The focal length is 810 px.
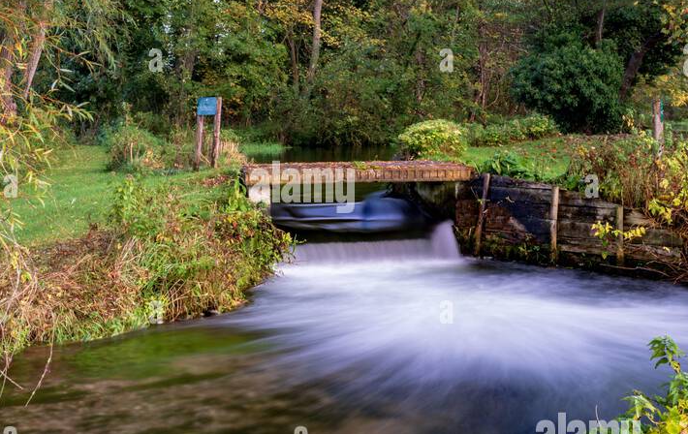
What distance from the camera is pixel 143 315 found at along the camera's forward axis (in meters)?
10.4

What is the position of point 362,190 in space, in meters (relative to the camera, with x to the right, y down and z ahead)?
(0.44, -0.63, 19.41)

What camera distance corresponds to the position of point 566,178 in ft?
46.3

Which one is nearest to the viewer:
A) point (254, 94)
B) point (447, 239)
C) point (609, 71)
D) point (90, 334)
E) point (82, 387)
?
point (82, 387)

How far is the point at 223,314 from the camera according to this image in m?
11.3

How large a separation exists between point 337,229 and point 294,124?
57.6ft

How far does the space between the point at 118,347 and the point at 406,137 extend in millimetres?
10757

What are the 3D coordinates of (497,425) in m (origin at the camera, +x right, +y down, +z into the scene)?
(1.49, 2.04, 7.94)

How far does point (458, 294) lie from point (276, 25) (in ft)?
84.1

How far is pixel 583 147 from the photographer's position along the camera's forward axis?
1440 centimetres

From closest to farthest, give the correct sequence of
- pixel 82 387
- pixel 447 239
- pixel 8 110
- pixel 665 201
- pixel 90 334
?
pixel 8 110
pixel 82 387
pixel 90 334
pixel 665 201
pixel 447 239

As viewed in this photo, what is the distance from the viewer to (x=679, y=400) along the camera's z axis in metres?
4.97

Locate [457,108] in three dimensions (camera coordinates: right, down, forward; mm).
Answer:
(4683, -4464, 33886)

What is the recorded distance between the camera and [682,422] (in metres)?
4.47

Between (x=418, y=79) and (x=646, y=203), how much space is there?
821 inches

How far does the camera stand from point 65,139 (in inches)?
949

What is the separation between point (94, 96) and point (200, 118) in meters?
12.3

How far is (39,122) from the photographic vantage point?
7.58 metres

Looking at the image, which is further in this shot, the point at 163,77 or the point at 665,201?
the point at 163,77

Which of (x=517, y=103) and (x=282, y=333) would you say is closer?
(x=282, y=333)

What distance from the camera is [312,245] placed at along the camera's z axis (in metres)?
14.5

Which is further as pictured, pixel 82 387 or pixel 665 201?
pixel 665 201

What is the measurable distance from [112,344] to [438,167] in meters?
7.34
